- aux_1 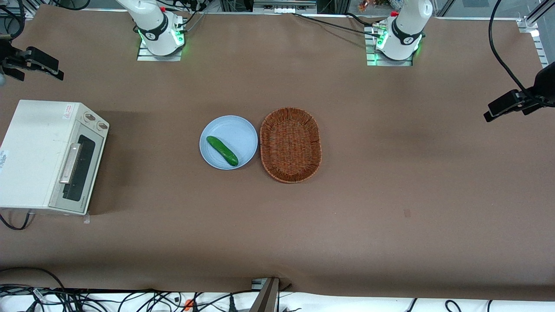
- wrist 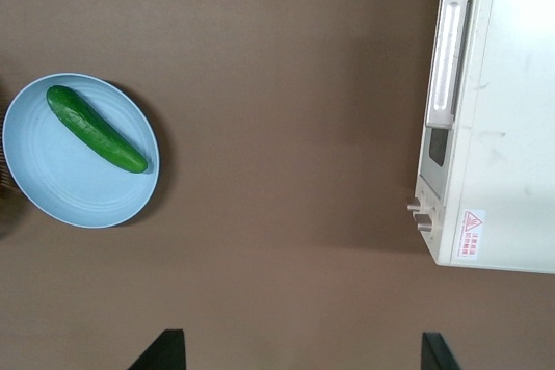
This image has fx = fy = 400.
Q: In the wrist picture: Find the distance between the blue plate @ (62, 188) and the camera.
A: That's 60.6 cm.
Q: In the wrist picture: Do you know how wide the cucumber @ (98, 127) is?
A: The cucumber @ (98, 127): about 4.1 cm.
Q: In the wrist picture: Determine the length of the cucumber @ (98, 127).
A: About 16.2 cm.
